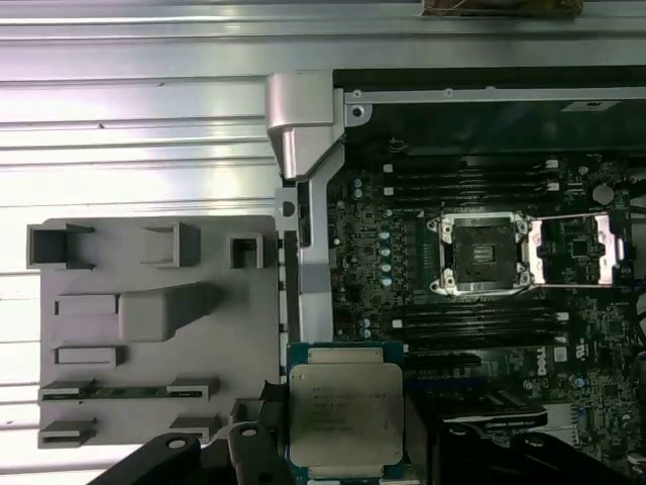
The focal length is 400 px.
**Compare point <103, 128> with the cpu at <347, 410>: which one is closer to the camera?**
The cpu at <347, 410>.

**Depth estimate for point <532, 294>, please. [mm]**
About 365 mm.

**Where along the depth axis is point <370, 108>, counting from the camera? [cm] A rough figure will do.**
About 22 cm.

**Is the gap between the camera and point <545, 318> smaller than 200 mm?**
No.

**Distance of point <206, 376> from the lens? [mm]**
About 366 mm.

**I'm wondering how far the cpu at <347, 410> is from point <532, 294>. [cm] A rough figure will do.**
About 28 cm.

